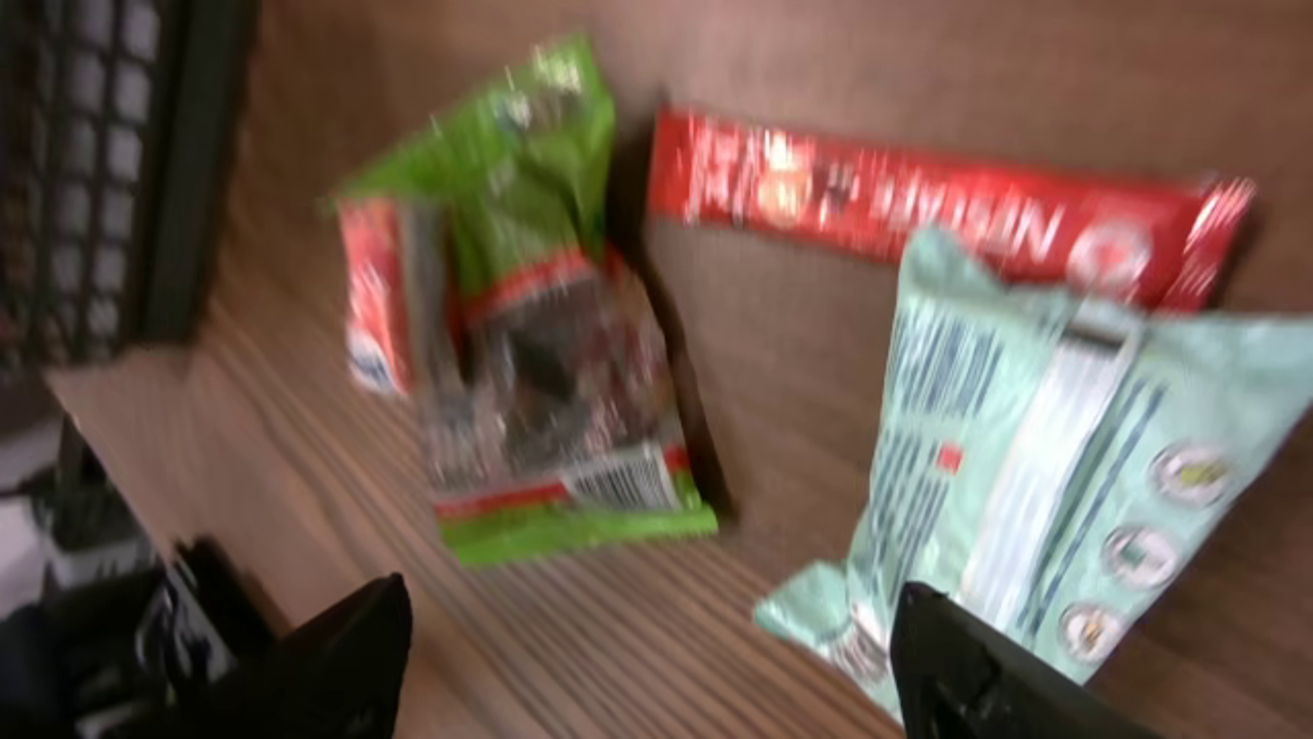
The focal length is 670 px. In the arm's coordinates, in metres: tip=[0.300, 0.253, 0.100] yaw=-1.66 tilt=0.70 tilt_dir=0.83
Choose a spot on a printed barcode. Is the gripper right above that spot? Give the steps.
Printed barcode: at (622, 483)
Going straight down, the gripper lands at: (878, 479)
Gap right in the picture: about -0.077 m
Gap up in the picture: about -0.007 m
Picture right, in the arm's axes = (cos(yaw), sin(yaw)) = (cos(-1.66), sin(-1.66)) = (-0.089, -0.996)
Picture up, in the arm's axes = (-sin(yaw), cos(yaw)) = (0.996, -0.089)
Move = gap right * picture right + gap up * picture up = -0.077 * (-0.089, -0.996) + (-0.007) * (0.996, -0.089) = (0.000, 0.077) m
Goal = tip + move = (0.300, 0.253) + (0.000, 0.077) = (0.300, 0.330) m
Distance to move = sqrt(0.000^2 + 0.077^2) = 0.077 m
Lined up (within 0.02 m)? 0.077 >= 0.02, so no
